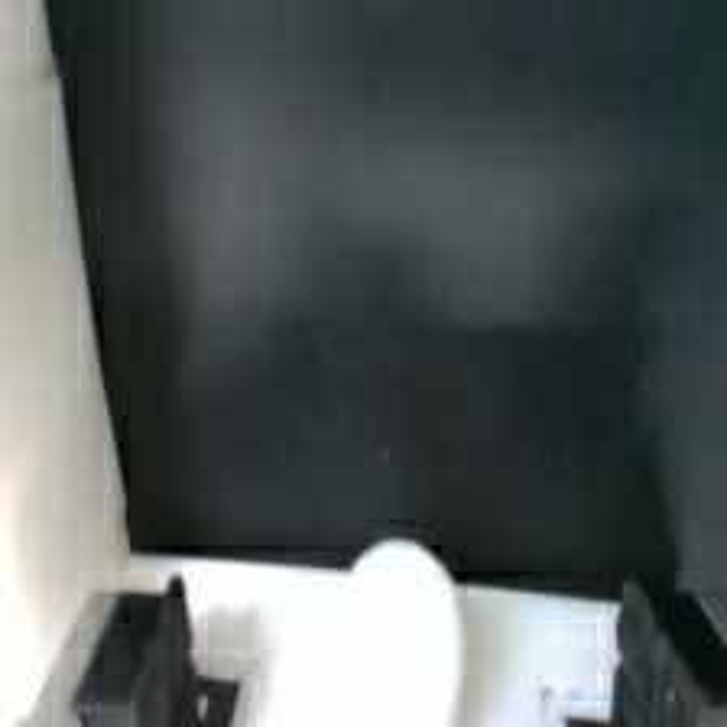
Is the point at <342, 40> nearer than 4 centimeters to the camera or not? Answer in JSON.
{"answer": false}
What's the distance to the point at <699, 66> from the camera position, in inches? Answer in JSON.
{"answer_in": 3.0}
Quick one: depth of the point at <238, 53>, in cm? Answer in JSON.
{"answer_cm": 8.0}
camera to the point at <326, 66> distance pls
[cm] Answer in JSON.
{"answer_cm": 8.0}
